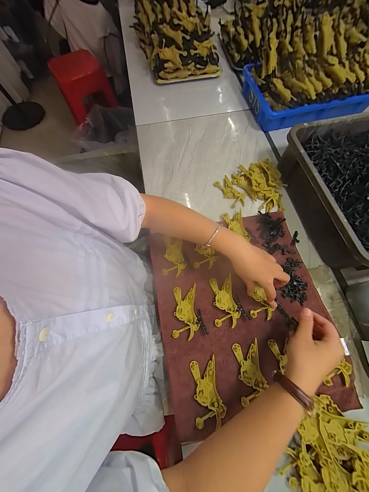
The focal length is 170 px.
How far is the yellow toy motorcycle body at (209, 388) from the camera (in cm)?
29.9
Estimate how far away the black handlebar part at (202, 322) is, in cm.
33.9
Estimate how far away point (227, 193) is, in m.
0.45
